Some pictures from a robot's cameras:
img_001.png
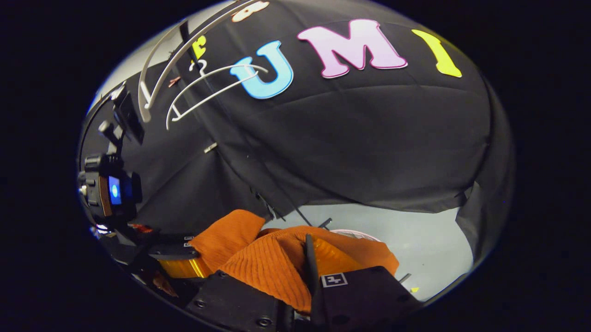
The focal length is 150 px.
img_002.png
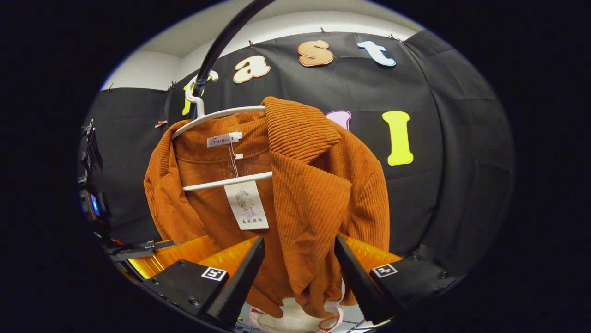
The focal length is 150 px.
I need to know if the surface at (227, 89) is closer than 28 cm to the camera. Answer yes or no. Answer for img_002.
No

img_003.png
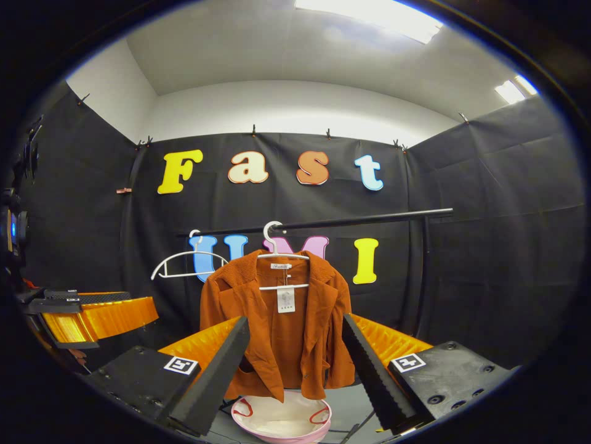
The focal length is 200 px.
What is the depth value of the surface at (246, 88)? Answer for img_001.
58.9 cm

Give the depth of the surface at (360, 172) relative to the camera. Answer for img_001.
75.4 cm

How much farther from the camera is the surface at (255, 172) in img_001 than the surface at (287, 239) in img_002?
91.7 cm

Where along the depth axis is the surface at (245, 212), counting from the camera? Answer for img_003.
99.7 cm

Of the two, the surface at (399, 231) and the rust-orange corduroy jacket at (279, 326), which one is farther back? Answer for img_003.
The surface at (399, 231)

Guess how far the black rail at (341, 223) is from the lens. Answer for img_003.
40.7 cm

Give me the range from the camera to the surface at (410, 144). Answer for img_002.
54.2 cm

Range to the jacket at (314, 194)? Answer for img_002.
12.5 cm

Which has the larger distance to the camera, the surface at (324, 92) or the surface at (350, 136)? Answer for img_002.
The surface at (324, 92)

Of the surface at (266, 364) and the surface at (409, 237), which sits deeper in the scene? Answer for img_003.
The surface at (409, 237)

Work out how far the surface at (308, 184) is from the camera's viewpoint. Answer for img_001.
100.5 cm

